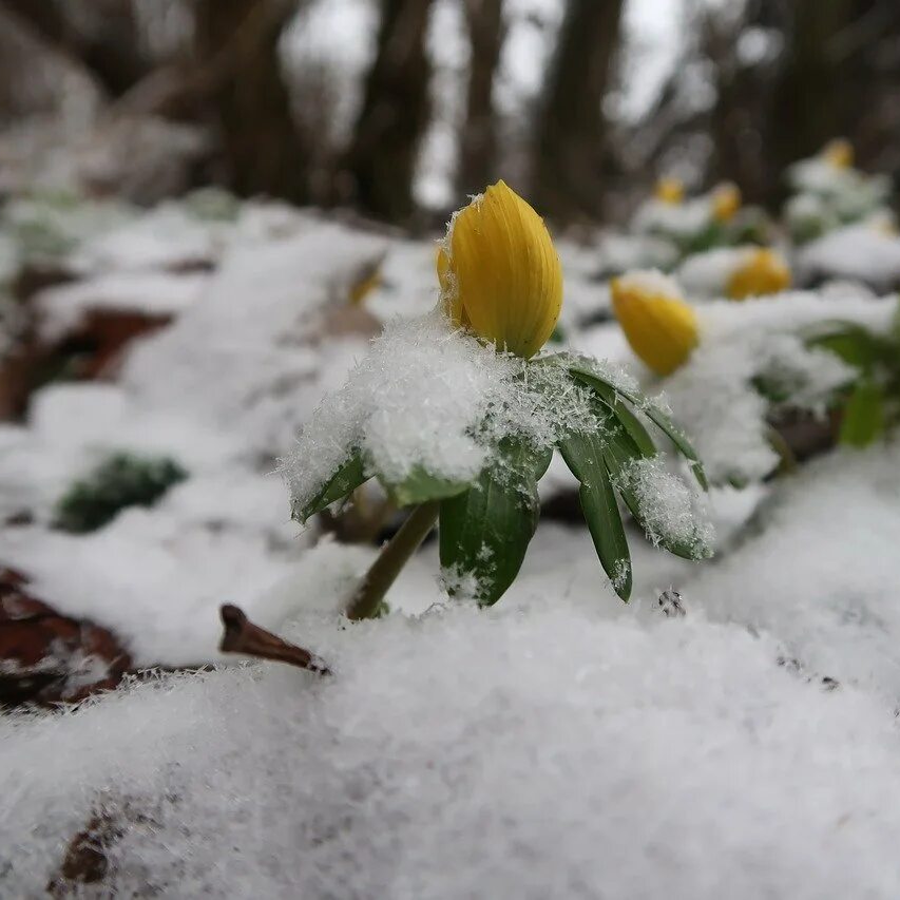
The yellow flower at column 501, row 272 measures 0.016 m across.
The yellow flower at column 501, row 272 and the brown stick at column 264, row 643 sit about 0.055 m from each other.
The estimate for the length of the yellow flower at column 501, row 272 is 0.022 m.
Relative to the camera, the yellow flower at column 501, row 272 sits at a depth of 0.122 m.
